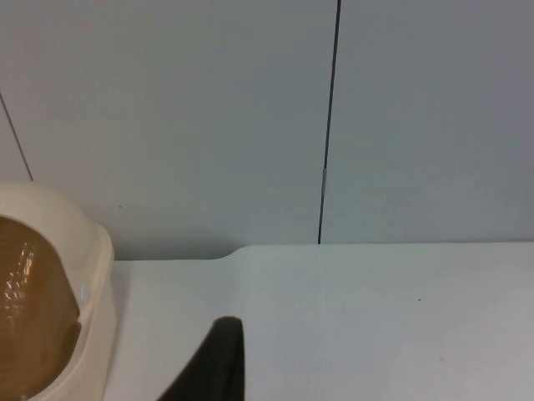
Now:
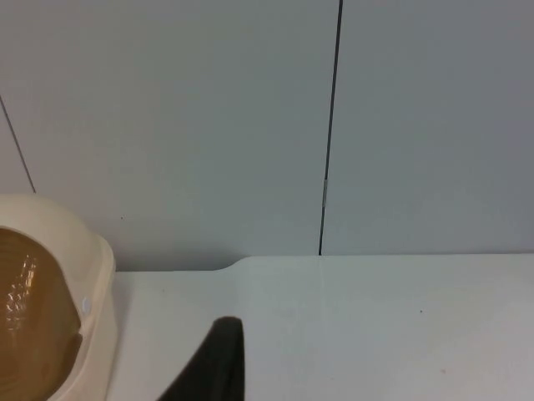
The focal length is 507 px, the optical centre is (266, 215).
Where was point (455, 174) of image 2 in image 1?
[454, 162]
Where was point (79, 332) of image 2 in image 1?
[78, 319]
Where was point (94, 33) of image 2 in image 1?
[91, 19]
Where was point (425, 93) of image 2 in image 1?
[426, 81]
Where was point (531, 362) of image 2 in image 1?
[528, 350]
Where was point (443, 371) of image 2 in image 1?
[441, 359]
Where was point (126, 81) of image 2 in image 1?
[123, 68]
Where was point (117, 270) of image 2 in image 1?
[115, 258]
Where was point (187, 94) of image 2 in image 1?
[185, 82]
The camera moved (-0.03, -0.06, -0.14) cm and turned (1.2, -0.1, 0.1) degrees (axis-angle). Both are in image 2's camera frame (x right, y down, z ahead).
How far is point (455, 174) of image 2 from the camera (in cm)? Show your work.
Match in image 1: (454, 162)
Lens distortion: small
Corrected for the turn = (454, 162) rotated by (-1.2, 0.1, -0.1) degrees = (455, 172)
Shift in y = 172 - 174 = -2 px, too small to triangulate
Depth ≈ 66.8 cm
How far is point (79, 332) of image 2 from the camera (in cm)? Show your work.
Match in image 1: (78, 319)
Lens distortion: small
Corrected for the turn = (78, 319) rotated by (-1.2, 0.1, -0.1) degrees = (78, 330)
Shift in y = 330 - 332 = -2 px, too small to triangulate
Depth ≈ 50.2 cm
